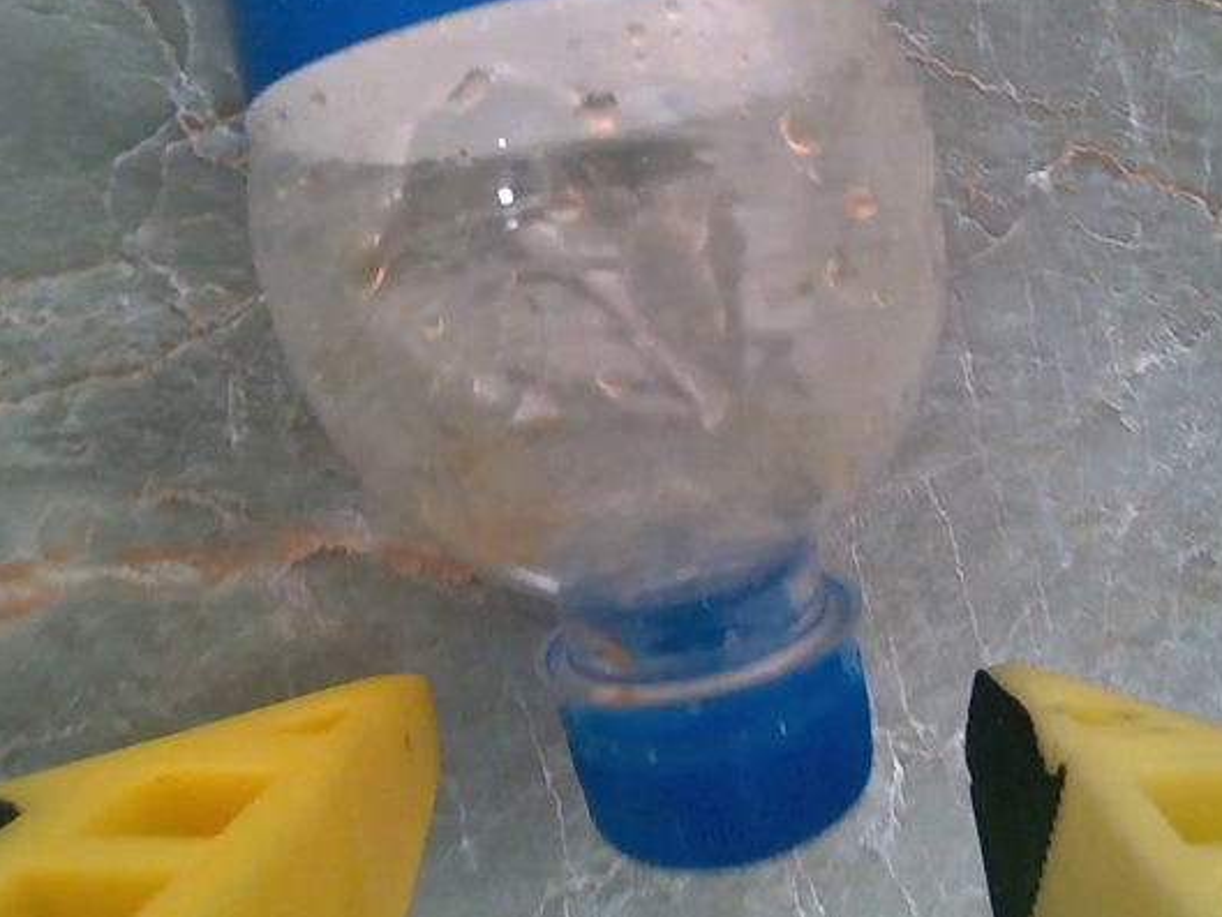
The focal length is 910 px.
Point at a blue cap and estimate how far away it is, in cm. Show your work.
Location: (724, 781)
Opposite edges: (588, 801), (869, 736)
Size in the image = √((869 - 588)² + (801 - 736)²) = 288 px
True size ≈ 2.7 cm
Depth = focal length × true size / size in the image = 910 × 2.7 / 288 = 8.5 cm
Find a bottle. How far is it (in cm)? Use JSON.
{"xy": [594, 227], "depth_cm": 6.2}
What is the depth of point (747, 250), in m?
0.066
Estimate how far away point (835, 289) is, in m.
0.071
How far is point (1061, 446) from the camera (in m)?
0.150
